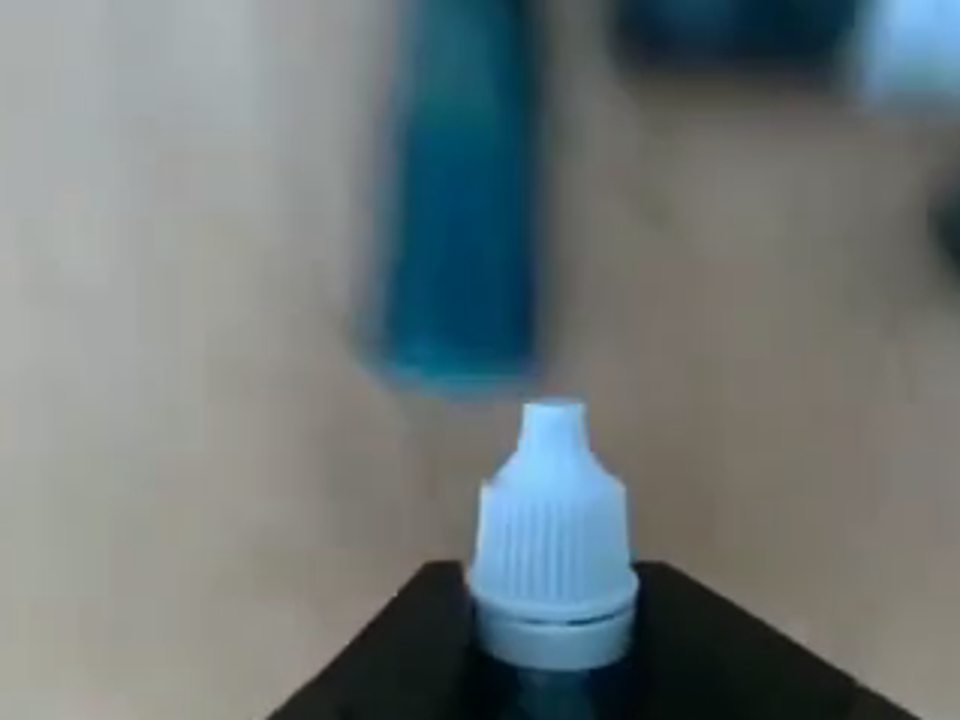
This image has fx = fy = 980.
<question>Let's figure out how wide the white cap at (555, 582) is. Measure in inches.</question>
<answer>0.5 in</answer>
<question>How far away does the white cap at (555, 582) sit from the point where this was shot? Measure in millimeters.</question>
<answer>87 mm</answer>
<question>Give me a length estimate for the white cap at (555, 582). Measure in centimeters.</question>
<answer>2.4 cm</answer>
